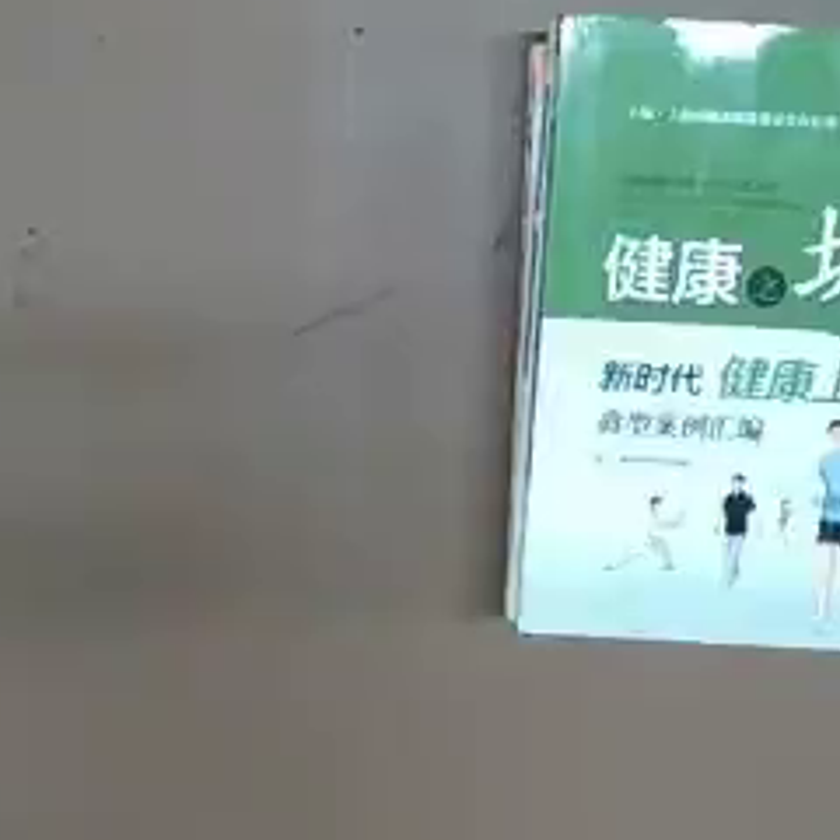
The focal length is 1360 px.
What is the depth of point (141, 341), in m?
0.562
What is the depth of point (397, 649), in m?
0.584
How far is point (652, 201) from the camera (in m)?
0.512
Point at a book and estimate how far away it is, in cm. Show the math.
Position in the image: (757, 201)
Edge pixels: (742, 642), (778, 27)
Size in pixels = √((778 - 742)² + (642 - 27)²) = 616 px
Actual size ≈ 23.8 cm
Depth = focal length × actual size / size in pixels = 1360 × 23.8 / 616 = 52.5 cm
